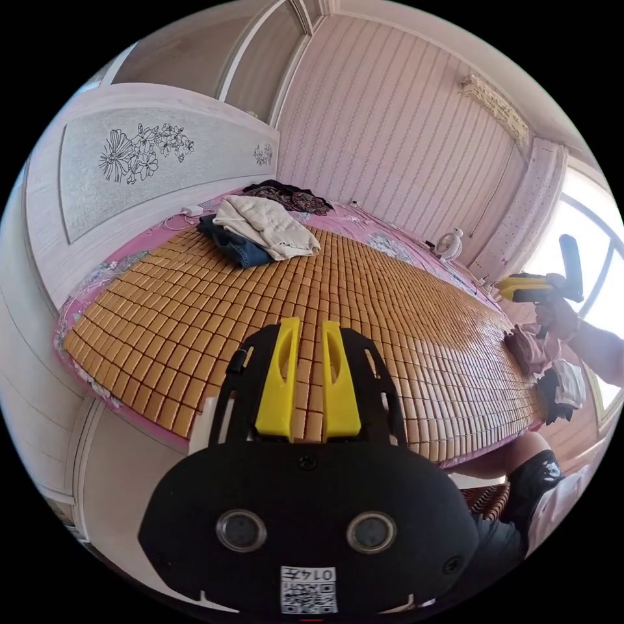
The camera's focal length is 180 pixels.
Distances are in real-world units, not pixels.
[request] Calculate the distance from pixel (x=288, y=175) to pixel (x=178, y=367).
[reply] Around 201.3 cm, point to point.
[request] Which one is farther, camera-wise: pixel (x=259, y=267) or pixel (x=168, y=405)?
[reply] Looks like pixel (x=259, y=267).
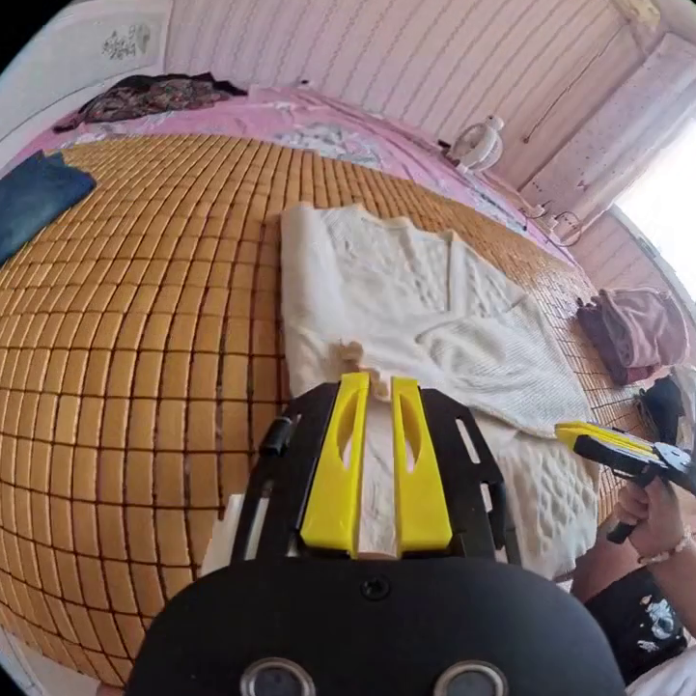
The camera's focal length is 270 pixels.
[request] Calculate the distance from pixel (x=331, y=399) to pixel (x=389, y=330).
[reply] Around 19.7 cm, point to point.
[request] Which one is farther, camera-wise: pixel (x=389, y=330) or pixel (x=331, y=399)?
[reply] Looks like pixel (x=389, y=330).
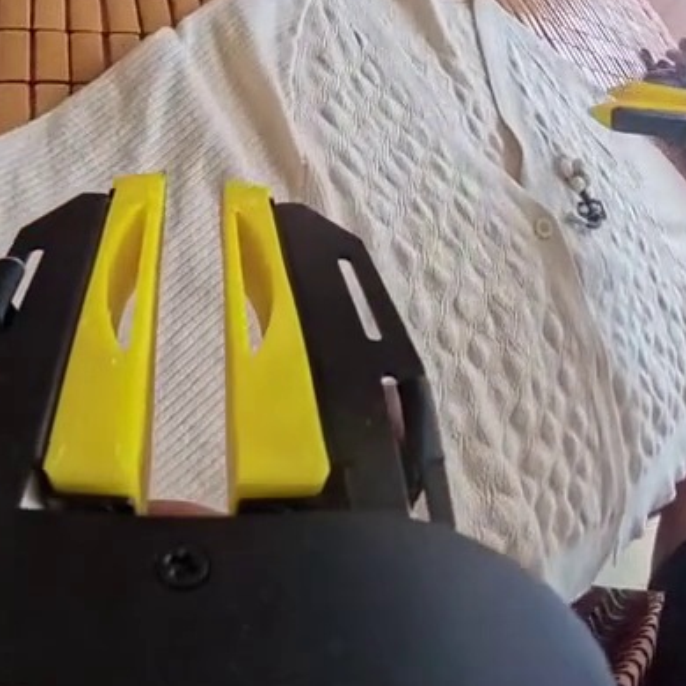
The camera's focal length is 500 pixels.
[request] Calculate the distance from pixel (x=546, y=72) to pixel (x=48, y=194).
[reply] Around 57.3 cm, point to point.
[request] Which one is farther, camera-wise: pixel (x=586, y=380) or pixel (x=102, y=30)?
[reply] Looks like pixel (x=586, y=380).
